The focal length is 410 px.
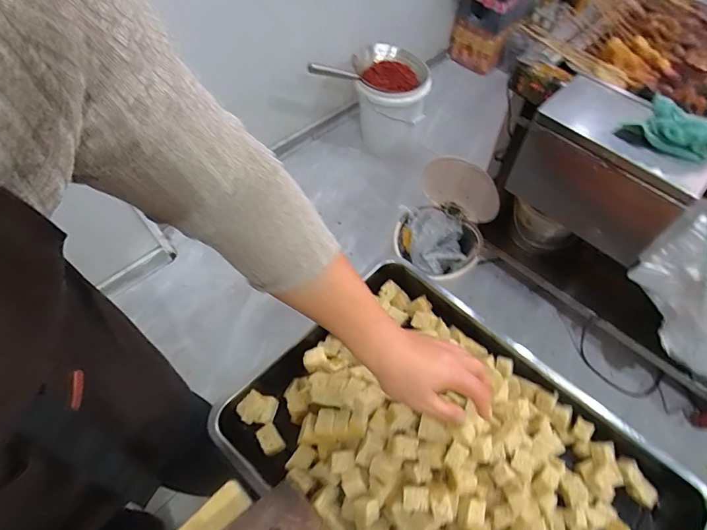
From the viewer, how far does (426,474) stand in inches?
20.04

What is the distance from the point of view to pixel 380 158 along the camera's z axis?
1.871 meters

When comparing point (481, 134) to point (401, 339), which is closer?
point (401, 339)

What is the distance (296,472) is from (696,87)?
3.547 ft

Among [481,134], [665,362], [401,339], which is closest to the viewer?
[401,339]

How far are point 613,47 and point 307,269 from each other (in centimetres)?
90.1

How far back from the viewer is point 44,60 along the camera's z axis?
18.3 centimetres

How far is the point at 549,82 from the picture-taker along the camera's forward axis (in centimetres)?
83.7

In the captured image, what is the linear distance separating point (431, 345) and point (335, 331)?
0.382 ft

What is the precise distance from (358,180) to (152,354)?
4.309 feet

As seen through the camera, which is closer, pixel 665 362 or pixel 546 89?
pixel 546 89

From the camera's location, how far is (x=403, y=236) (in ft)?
3.928

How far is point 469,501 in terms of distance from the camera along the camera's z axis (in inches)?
19.14

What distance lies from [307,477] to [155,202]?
16.65 inches

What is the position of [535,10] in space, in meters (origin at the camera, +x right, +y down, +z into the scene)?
(0.934, -1.309, 2.020)

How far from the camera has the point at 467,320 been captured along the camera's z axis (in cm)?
67.0

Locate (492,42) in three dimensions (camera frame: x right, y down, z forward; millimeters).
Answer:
(746, -1192, 2131)

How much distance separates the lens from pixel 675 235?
769 millimetres

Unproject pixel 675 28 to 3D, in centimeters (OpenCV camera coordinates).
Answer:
(79.8, -58.7, 93.9)

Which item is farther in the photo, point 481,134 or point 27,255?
point 481,134

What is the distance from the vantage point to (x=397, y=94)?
5.253ft

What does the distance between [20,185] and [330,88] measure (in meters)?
1.713

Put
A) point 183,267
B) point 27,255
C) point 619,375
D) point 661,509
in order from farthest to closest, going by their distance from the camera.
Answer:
point 183,267 → point 619,375 → point 661,509 → point 27,255
